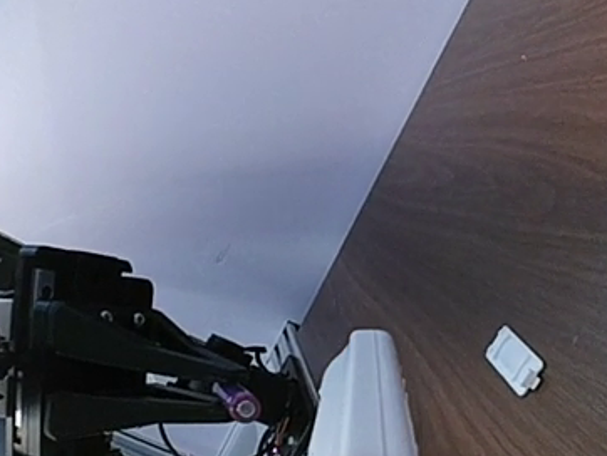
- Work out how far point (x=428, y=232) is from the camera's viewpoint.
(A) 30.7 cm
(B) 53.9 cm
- (B)
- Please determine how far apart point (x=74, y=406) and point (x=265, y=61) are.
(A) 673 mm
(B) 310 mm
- (A)
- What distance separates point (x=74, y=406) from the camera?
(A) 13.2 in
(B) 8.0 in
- (B)
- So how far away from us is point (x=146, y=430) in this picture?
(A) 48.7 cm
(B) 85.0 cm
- (B)
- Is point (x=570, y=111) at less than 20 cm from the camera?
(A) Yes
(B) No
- (B)
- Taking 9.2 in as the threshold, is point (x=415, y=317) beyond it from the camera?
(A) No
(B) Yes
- (B)
